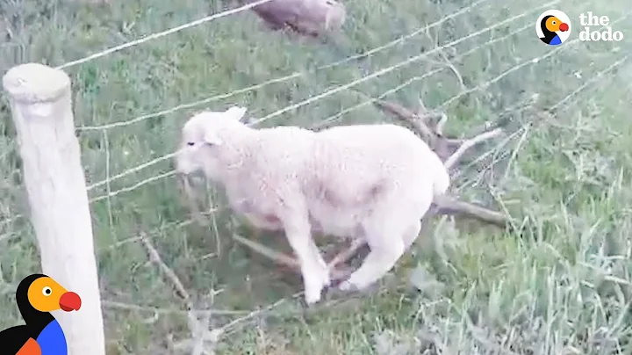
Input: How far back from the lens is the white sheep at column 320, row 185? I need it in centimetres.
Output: Depth: 389.8 centimetres.
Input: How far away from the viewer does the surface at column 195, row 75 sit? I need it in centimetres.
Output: Close to 387.9 centimetres.
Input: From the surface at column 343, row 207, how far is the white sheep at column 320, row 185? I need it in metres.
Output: Just about 0.091 metres.
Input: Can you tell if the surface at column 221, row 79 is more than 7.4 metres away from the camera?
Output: Nope.
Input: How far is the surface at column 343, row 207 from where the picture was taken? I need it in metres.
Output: Somewhere near 3.906 metres.
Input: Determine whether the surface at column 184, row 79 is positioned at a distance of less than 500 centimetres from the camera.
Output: Yep.
